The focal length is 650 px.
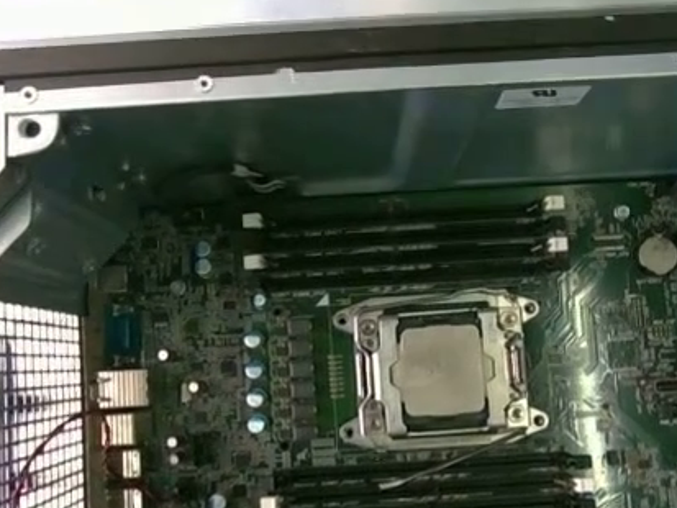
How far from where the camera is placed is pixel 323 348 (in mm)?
322

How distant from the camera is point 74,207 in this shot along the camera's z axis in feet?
0.761

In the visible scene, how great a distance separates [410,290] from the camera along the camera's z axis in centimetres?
32.6

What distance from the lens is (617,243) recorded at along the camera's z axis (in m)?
0.328

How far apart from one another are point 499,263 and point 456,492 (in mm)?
115

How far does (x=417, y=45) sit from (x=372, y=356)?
0.169 meters

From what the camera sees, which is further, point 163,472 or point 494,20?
point 163,472

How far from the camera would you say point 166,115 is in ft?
0.650

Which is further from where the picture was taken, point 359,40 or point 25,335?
point 25,335

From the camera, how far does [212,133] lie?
0.781ft

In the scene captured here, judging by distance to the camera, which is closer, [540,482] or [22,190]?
[22,190]

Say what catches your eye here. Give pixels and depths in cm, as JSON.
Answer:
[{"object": "metal-framed socket", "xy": [363, 376], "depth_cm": 31.6}]

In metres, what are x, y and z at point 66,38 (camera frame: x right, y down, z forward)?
(-0.077, -0.061, 0.190)

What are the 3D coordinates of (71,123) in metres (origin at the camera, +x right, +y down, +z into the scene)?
(-0.078, -0.038, 0.194)

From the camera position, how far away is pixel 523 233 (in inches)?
12.83

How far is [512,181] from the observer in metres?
0.328

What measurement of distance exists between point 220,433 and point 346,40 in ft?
0.674

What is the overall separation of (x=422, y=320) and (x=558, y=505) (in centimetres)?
11.0
